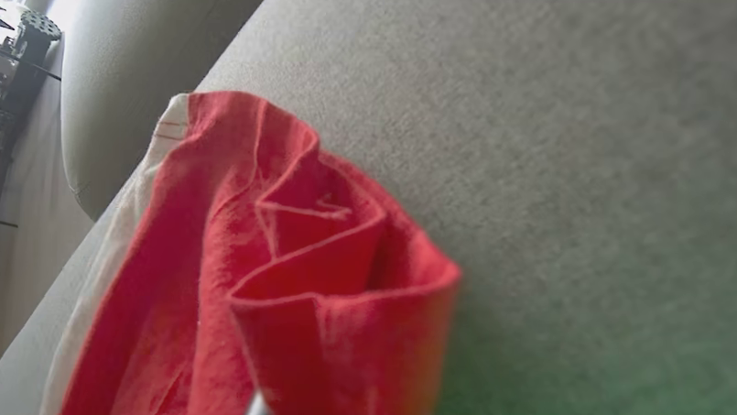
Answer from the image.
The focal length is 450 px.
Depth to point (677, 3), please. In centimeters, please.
9.0 centimeters
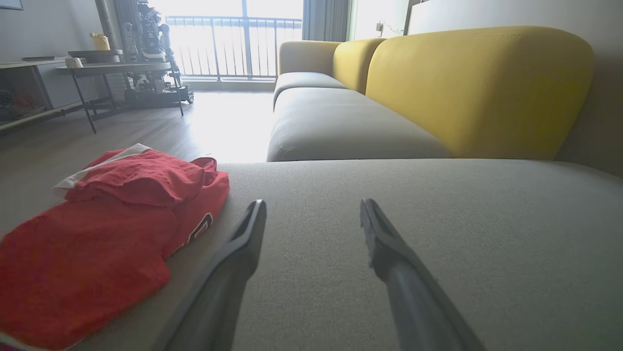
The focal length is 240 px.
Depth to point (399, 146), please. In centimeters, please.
70.8 centimeters
